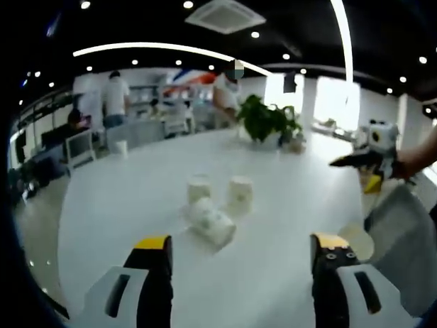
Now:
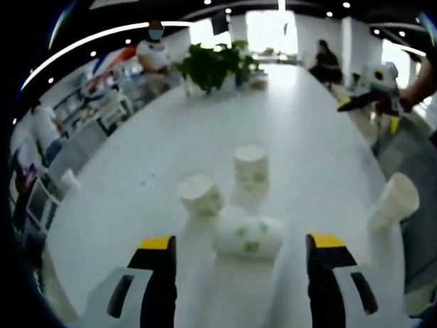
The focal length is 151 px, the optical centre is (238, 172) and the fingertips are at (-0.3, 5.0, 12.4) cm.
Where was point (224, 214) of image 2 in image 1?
[203, 200]
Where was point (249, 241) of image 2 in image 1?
[206, 218]
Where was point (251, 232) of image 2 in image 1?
[211, 215]
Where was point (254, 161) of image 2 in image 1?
[240, 184]
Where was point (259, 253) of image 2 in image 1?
[210, 233]
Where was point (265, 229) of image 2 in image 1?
[219, 218]
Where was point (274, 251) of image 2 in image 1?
[221, 240]
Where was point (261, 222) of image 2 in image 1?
[219, 214]
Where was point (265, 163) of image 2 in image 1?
[249, 190]
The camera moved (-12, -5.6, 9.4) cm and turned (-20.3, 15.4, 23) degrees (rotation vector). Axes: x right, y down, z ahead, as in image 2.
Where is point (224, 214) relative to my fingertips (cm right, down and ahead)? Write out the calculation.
Match in image 1: (203, 200)
Lens distortion: small
Without the rotation = (203, 200) rotated by (20.3, -15.4, -23) degrees = (163, 168)
Parallax in x = 163 - 224 = -61 px
Pixels from centre = 163 - 238 = -75 px
Depth = (focal length × move right - pixels from centre × move ahead) / parallax = (151 × (-12) - (-75) × 9.4) / (-61) = (-1812 - (-705)) / (-61) = -1107 / (-61) = 18.1 cm
Right of the camera ≈ -1.7 cm
Down from the camera ≈ 5.2 cm
From the fingertips = (right, down, depth) - fingertips = (-1.7, 5.2, 18.1) - (-0.3, 5.0, 12.4) = (-1.4, 0.2, 5.7) cm
Would the fingertips close on that exact spot? no
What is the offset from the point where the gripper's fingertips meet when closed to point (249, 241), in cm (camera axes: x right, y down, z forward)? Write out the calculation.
Match in image 1: (206, 218)
Lens distortion: small
Without the rotation = (206, 218) rotated by (20.3, -15.4, -23) degrees = (175, 183)
Parallax in x = 175 - 249 = -74 px
Pixels from centre = 175 - 238 = -63 px
Depth = (focal length × move right - pixels from centre × move ahead) / parallax = (151 × (-12) - (-63) × 9.4) / (-74) = (-1812 - (-592.2)) / (-74) = -1219.8 / (-74) = 16.5 cm
Right of the camera ≈ 1.2 cm
Down from the camera ≈ 8.1 cm
From the fingertips = (right, down, depth) - fingertips = (1.2, 8.1, 16.5) - (-0.3, 5.0, 12.4) = (1.5, 3.1, 4.1) cm
Would the fingertips close on that exact spot? no
